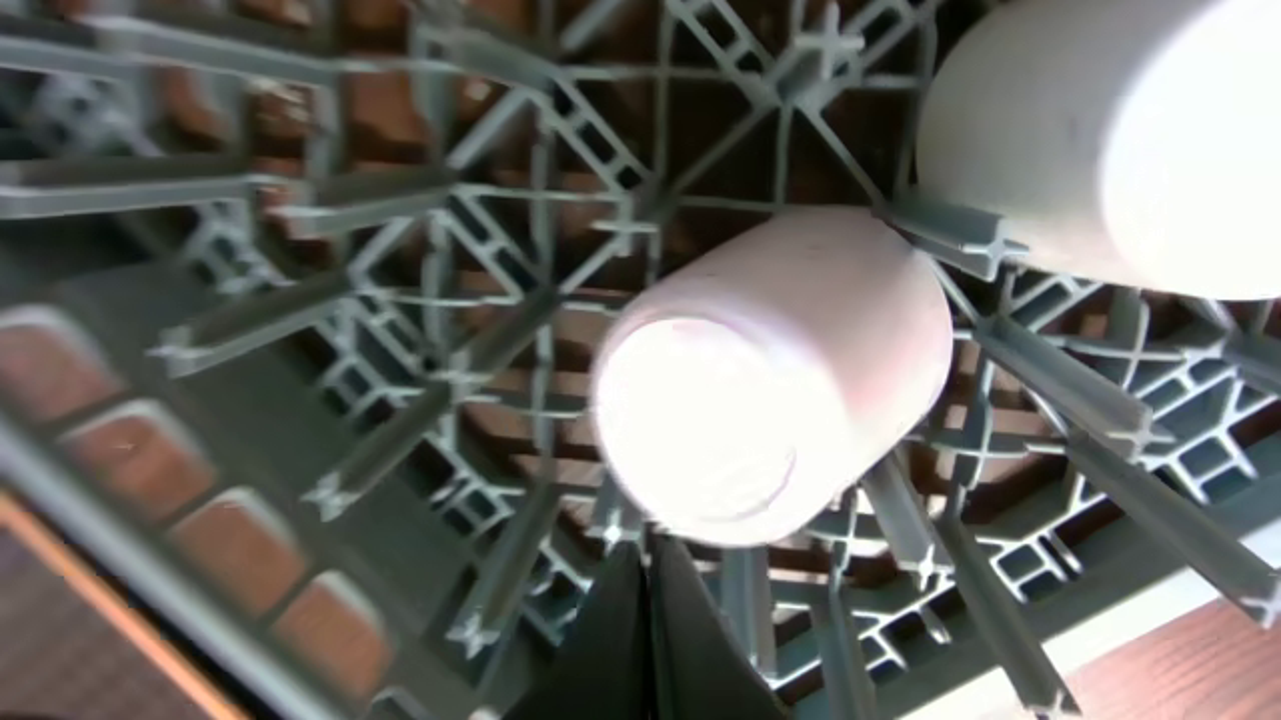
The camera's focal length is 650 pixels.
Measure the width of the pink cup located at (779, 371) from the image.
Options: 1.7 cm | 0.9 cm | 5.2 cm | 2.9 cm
5.2 cm

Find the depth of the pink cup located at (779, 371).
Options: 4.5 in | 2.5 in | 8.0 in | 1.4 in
4.5 in

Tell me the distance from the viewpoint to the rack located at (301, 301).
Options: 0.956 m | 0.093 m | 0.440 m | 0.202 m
0.202 m

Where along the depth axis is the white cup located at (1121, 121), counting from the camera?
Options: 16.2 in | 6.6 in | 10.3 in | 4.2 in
4.2 in

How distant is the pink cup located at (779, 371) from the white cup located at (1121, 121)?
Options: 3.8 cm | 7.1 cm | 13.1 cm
7.1 cm

